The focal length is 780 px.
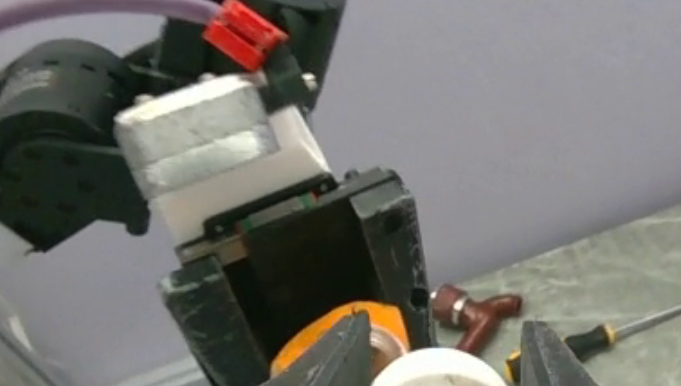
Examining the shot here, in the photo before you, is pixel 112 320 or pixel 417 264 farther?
pixel 112 320

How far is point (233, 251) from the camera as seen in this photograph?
11.21 inches

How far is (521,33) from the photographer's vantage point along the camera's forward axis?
68.5 cm

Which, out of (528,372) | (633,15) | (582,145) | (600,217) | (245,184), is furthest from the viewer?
(600,217)

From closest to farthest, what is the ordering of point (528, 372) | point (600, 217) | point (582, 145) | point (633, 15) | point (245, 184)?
point (528, 372) < point (245, 184) < point (633, 15) < point (582, 145) < point (600, 217)

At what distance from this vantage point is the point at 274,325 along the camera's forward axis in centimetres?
29.2

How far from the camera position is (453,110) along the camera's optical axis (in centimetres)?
72.0

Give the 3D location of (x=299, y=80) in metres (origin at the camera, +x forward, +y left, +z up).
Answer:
(0.250, 0.011, 0.035)

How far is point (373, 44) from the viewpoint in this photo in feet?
2.23

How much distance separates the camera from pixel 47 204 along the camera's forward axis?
352mm

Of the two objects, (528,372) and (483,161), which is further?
(483,161)

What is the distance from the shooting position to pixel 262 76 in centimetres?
25.7

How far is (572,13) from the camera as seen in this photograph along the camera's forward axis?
0.68 metres

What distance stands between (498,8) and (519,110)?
10.3cm

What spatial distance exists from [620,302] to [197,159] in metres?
0.57

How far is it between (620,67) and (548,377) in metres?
0.66

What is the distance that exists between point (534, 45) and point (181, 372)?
1.619ft

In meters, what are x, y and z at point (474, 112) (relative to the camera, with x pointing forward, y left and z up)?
(0.723, -0.126, 0.074)

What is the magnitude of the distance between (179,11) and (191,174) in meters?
0.06

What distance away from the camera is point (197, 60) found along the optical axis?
0.33 metres

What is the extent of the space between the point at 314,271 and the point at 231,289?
0.03 meters

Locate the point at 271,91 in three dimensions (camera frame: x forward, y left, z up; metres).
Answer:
(0.249, 0.020, 0.031)

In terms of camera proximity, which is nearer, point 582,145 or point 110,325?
point 582,145
